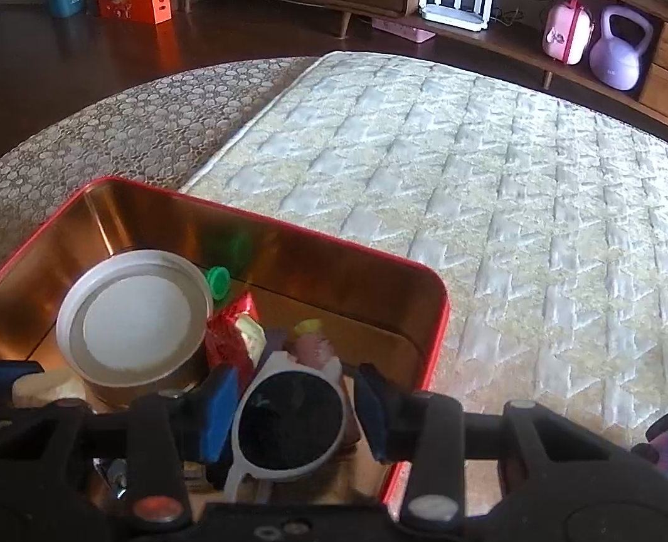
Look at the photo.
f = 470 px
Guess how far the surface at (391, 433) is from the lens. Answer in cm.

about 9.5 cm

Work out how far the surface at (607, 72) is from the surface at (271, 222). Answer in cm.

about 145.3 cm

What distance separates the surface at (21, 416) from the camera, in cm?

about 7.4 cm

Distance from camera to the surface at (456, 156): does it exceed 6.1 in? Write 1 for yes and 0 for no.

1

